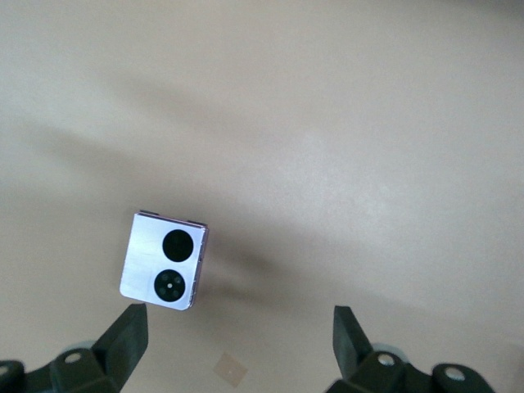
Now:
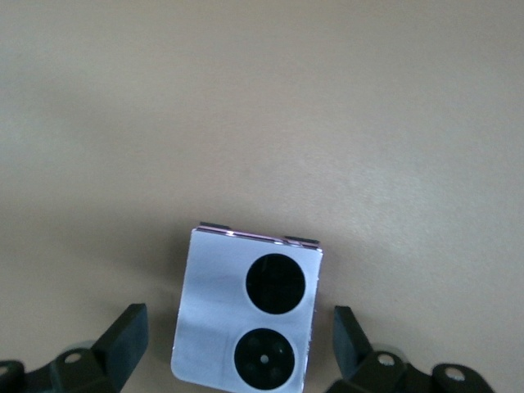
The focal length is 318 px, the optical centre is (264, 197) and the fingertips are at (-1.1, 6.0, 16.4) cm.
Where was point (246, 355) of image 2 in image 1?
[160, 283]
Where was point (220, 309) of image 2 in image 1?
[148, 258]
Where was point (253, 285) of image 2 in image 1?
[166, 246]
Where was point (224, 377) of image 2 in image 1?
[148, 294]
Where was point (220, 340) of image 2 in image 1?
[147, 275]
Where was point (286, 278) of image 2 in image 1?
[183, 243]
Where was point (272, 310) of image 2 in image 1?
[175, 260]
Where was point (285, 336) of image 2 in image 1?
[181, 274]
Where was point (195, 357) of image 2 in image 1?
[133, 284]
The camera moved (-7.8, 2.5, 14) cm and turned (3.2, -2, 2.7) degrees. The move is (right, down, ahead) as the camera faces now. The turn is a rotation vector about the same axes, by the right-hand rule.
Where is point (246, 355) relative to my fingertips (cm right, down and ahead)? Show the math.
Same point in image 1: (160, 283)
Lens distortion: small
Without the rotation = (160, 283) rotated by (-3.2, 2, -2.7) degrees = (175, 306)
Shift in x = 175 - 246 = -71 px
Pixels from centre = 175 - 264 = -89 px
Depth = (focal length * move right - pixels from centre * move ahead) / shift = (318 * (-7.8) - (-89) * 14) / (-71) = (-2480.4 - (-1246)) / (-71) = -1234.4 / (-71) = 17.4 cm
Right of the camera = (x - centre x) * depth / focal length = (246 - 264) * 17.4 / 318 = -1.0 cm
Down from the camera = (y - centre y) * depth / focal length = (355 - 197) * 17.4 / 318 = 8.6 cm
From the fingertips = (right, down, depth) - fingertips = (-1.0, 8.6, 17.4) - (-1.1, 6.0, 16.4) = (0.1, 2.6, 1.0) cm
Between the fingers? no
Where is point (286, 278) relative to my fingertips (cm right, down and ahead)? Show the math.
Same point in image 1: (183, 243)
Lens distortion: small
Without the rotation = (183, 243) rotated by (-3.2, 2, -2.7) degrees = (197, 264)
Shift in x = 197 - 286 = -89 px
Pixels from centre = 197 - 264 = -67 px
Depth = (focal length * move right - pixels from centre * move ahead) / shift = (318 * (-7.8) - (-67) * 14) / (-89) = (-2480.4 - (-938)) / (-89) = -1542.4 / (-89) = 17.3 cm
Right of the camera = (x - centre x) * depth / focal length = (286 - 264) * 17.3 / 318 = 1.2 cm
Down from the camera = (y - centre y) * depth / focal length = (278 - 197) * 17.3 / 318 = 4.4 cm
From the fingertips = (right, down, depth) - fingertips = (1.2, 4.4, 17.3) - (-1.1, 6.0, 16.4) = (2.3, -1.6, 0.9) cm
Between the fingers? maybe
